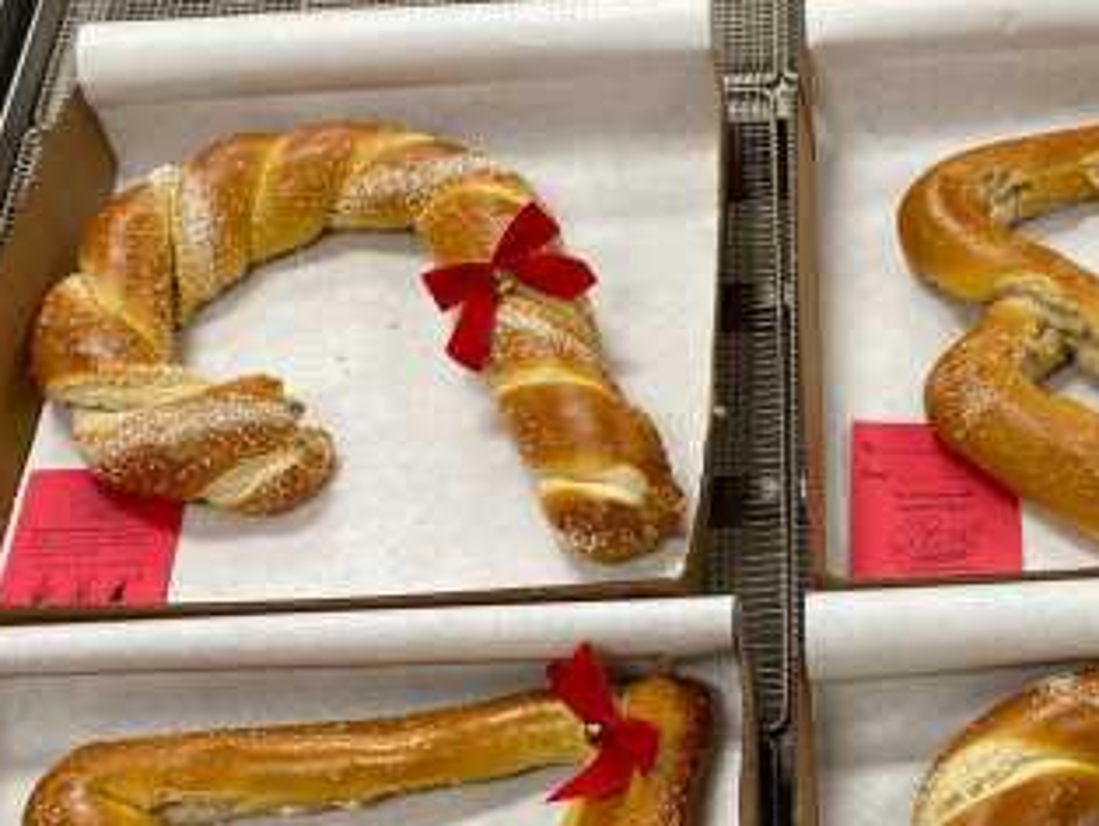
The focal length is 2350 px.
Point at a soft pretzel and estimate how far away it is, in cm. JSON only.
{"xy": [257, 411], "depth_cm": 116.9}
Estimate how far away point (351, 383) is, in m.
1.240
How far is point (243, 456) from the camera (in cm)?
117.2
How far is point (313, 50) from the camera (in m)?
1.265
